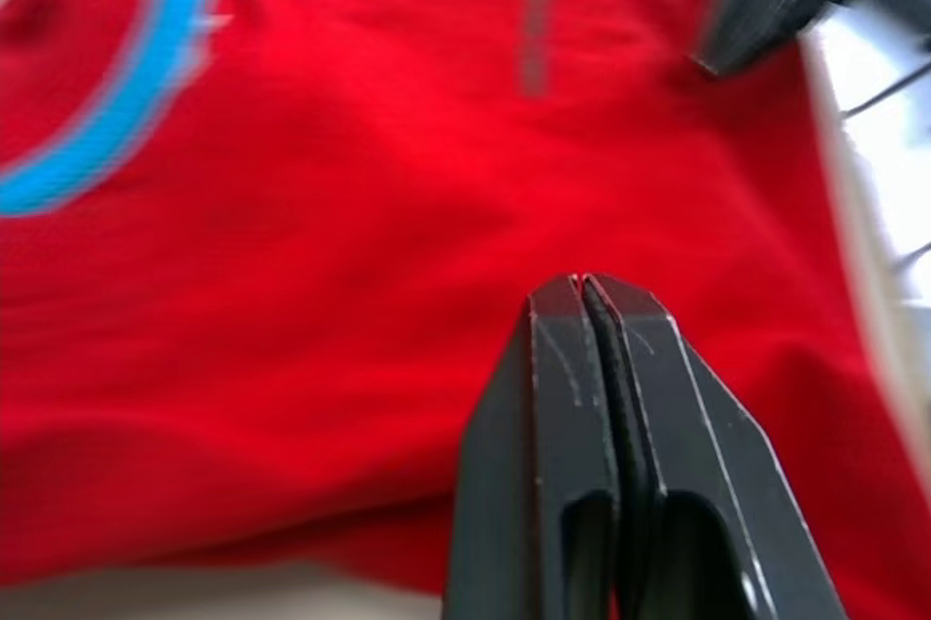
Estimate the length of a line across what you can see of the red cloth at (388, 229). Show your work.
Real size ~ 19.6 cm
Endpoints: (22, 211), (839, 253)
Size in pixels = sqrt((839 - 22)**2 + (253 - 211)**2) = 818 px
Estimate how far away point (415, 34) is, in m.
0.190
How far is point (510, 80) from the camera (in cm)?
18.9
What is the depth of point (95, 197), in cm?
13.2
